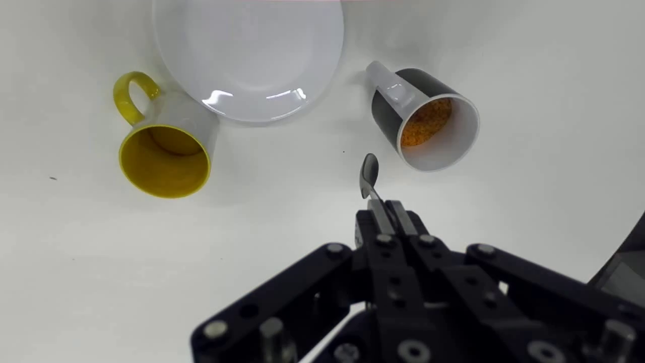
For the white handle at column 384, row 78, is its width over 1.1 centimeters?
Yes
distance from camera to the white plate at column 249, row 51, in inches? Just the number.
14.7
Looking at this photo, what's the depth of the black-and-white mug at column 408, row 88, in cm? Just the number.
34.7
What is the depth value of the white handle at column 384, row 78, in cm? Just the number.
35.9
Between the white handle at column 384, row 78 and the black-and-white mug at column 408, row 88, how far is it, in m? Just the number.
0.029
